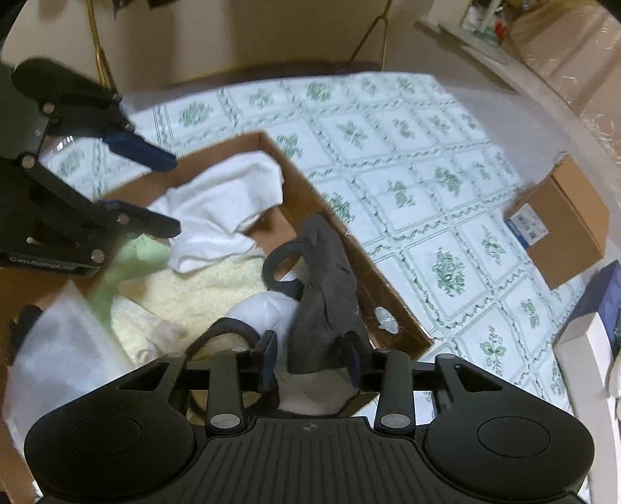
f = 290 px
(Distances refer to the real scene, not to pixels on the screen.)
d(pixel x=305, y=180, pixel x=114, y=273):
6.6 inches.
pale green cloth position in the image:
x=124, y=268
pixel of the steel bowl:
No steel bowl visible.
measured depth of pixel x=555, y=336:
10.1 inches.
